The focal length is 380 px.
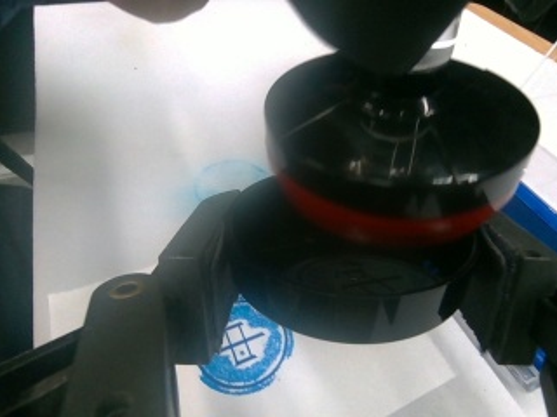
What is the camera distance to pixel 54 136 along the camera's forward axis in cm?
25.4

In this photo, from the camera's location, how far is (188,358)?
74 mm

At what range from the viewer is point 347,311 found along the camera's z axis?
66 mm

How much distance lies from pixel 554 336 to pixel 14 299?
0.260 m

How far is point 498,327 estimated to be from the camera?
7.1 centimetres

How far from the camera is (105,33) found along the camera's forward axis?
1.168 feet

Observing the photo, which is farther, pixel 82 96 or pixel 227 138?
pixel 82 96

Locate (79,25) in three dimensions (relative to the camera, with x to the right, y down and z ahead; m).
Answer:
(-0.183, -0.169, 0.363)

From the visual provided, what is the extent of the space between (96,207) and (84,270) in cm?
4.1

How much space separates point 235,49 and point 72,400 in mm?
347

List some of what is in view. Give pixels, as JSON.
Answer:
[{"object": "round black stamp", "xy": [399, 131]}, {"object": "red band", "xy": [378, 219]}, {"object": "fainter blue ring", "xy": [230, 183]}, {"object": "black round cap", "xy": [352, 284]}]

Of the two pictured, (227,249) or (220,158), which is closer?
(227,249)

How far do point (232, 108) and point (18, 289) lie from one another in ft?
0.581

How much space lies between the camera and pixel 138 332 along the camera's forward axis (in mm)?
58

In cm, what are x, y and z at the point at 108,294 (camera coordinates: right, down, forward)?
(-2.9, 1.5, 6.8)

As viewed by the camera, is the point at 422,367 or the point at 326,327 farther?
the point at 422,367

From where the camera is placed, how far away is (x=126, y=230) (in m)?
0.204

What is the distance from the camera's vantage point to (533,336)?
6.8 cm
